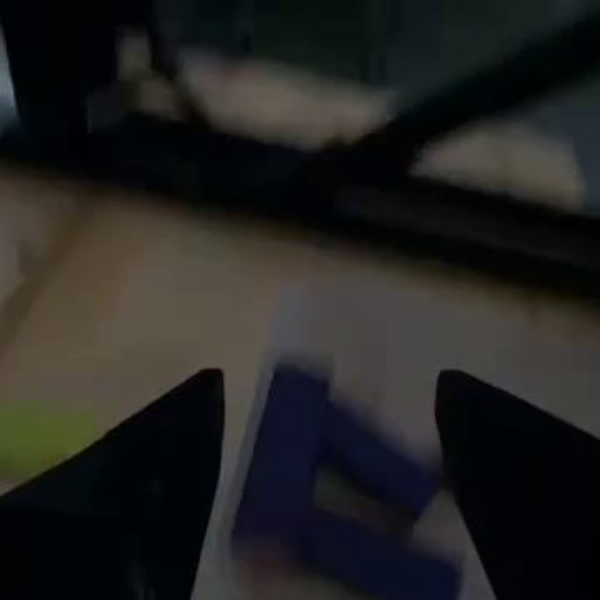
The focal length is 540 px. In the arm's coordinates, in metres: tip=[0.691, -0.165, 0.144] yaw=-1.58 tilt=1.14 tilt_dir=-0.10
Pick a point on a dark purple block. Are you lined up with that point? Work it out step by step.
Dark purple block: at (397, 480)
Going straight down, the gripper lands at: (283, 518)
Error right in the picture ~ 0.044 m
Error up in the picture ~ 0.024 m
Picture right, in the arm's axes = (cos(yaw), sin(yaw)) = (cos(-1.58), sin(-1.58)) = (-0.009, -1.000)
Picture up, in the arm's axes = (-sin(yaw), cos(yaw)) = (1.000, -0.009)
Move = error right * picture right + error up * picture up = 0.044 * (-0.009, -1.000) + 0.024 * (1.000, -0.009) = (0.024, -0.044) m
Goal = tip + move = (0.691, -0.165) + (0.024, -0.044) = (0.715, -0.209) m
Distance to move = sqrt(0.024**2 + (-0.044)**2) = 0.050 m
Lined up (within 0.02 m)? 0.050 >= 0.02, so no
